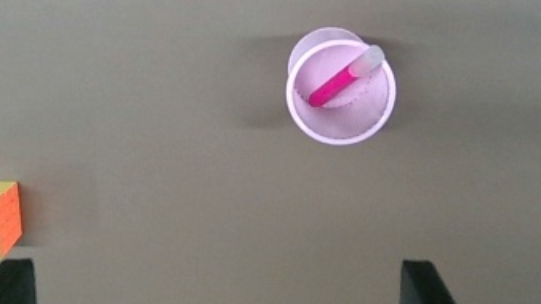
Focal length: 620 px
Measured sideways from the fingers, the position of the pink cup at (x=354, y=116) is 9.9 cm right.
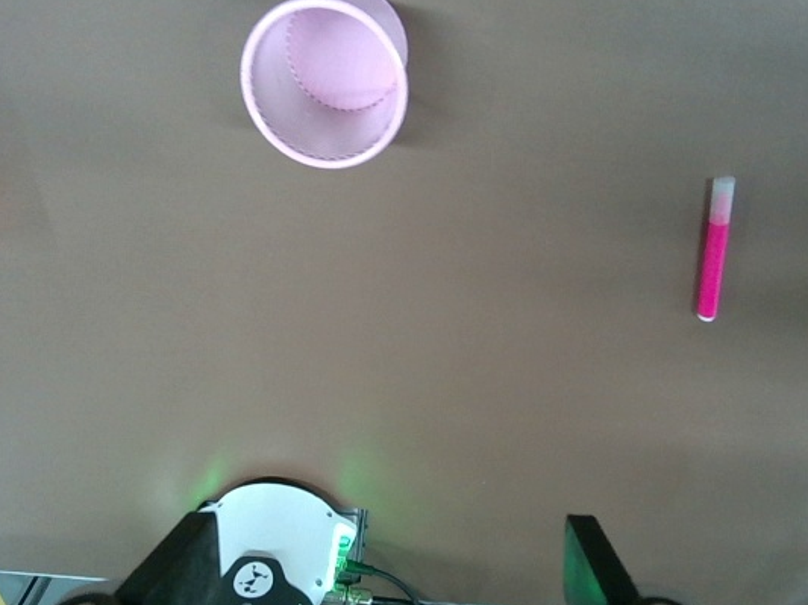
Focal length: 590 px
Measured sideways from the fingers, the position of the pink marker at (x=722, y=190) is 23.5 cm right.
